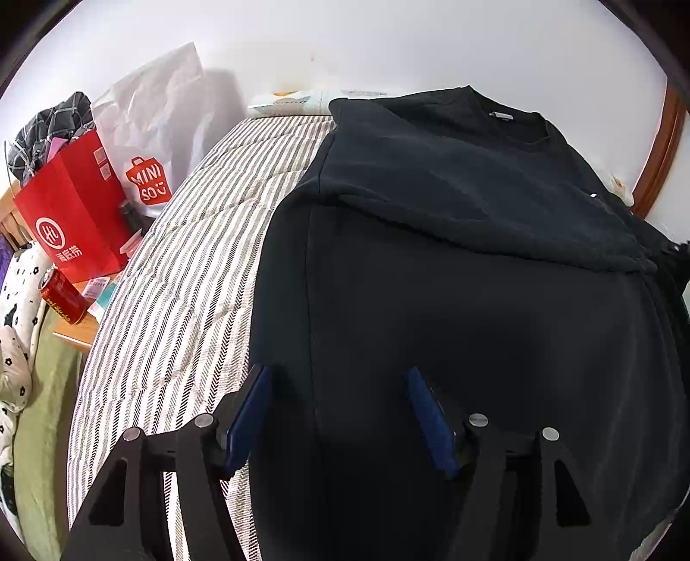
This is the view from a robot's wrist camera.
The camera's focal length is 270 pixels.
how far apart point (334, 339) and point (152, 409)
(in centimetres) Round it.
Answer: 11 cm
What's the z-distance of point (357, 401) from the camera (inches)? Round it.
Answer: 4 in
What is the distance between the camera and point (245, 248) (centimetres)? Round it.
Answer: 17 cm
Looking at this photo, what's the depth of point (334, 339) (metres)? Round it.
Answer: 0.12 m
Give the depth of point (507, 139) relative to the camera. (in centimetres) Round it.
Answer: 29 cm
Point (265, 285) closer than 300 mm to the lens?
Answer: yes
